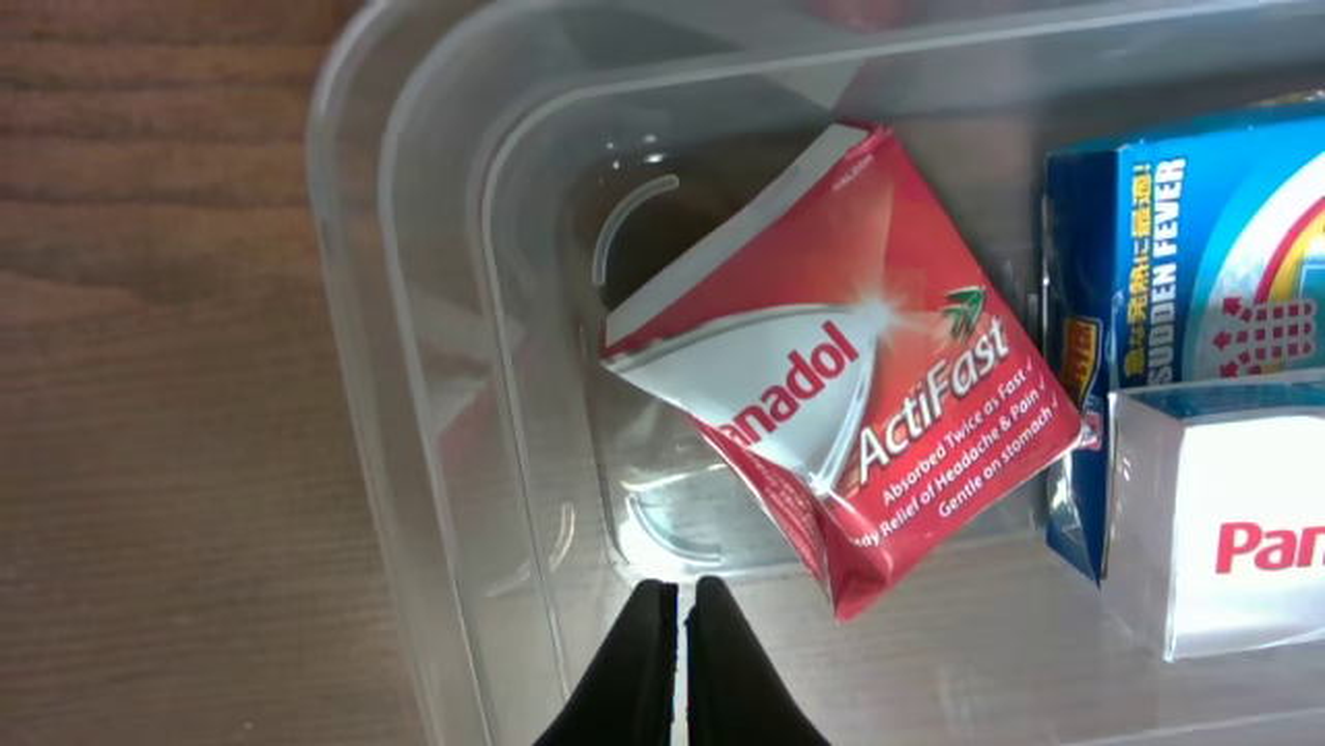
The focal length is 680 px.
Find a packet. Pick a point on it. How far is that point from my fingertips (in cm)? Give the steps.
Where the fingertips would meet: pixel (661, 611), depth: about 9.5 cm
Packet: pixel (825, 334), depth: about 12.3 cm
Ahead = object depth - fingertip depth = 12.3 - 9.5 = 2.8 cm
Right of the fingertips: about 2.9 cm
Down from the fingertips: about -4.1 cm
Distance = sqrt(ahead^2 + right^2 + down^2) = sqrt(2.8^2 + 2.9^2 + (-4.1)^2) = 5.7 cm
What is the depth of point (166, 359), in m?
0.16
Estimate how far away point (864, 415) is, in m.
0.12
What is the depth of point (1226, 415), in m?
0.12
